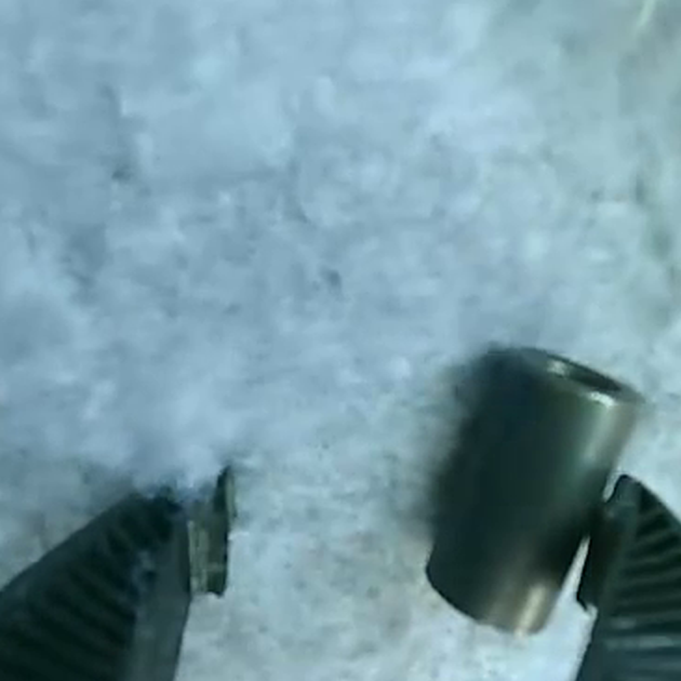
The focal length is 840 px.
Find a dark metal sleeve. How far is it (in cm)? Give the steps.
Pixel: (549, 425)
Edges: (452, 463), (595, 517)
Size in pixels = sqrt((595 - 452)^2 + (517 - 463)^2) = 153 px
True size ≈ 2.1 cm
Distance = focal length * true size / size in pixels = 840 * 2.1 / 153 = 11.5 cm
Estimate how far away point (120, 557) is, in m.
0.098
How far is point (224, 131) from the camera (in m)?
0.107
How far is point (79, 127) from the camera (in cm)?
10.5
